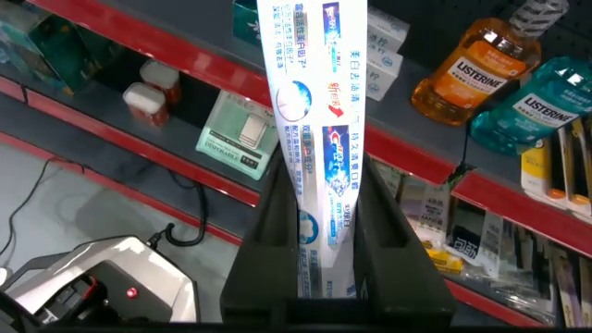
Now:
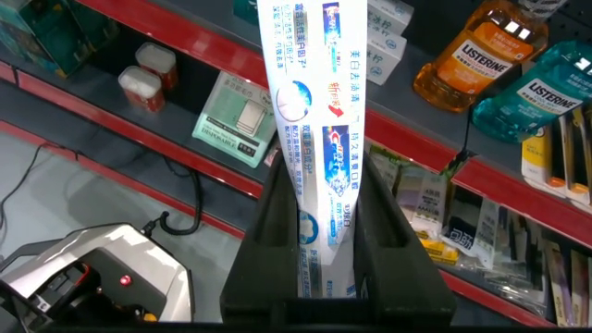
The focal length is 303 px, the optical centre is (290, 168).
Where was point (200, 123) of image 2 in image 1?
[203, 137]
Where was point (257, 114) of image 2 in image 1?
[259, 127]
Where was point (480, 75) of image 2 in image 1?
[476, 90]
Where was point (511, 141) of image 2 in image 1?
[510, 153]
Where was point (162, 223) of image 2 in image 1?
[167, 234]
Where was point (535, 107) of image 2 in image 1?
[531, 121]
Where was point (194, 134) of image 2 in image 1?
[198, 148]
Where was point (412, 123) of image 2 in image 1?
[410, 138]
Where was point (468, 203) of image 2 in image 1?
[472, 211]
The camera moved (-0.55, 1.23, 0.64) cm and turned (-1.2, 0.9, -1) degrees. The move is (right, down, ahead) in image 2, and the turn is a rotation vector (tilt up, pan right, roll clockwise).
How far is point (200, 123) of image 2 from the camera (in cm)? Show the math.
Same point in image 1: (203, 137)
Lens distortion: small
Without the rotation = (203, 137) rotated by (1.2, -0.9, 1) degrees = (198, 129)
Shift in y = 129 - 123 = 6 px, too small to triangulate
Estimated depth ≈ 73.9 cm
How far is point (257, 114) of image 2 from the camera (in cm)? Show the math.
Same point in image 1: (259, 127)
Lens distortion: small
Without the rotation = (259, 127) rotated by (1.2, -0.9, 1) degrees = (255, 120)
Shift in y = 120 - 114 = 6 px, too small to triangulate
Estimated depth ≈ 72.2 cm
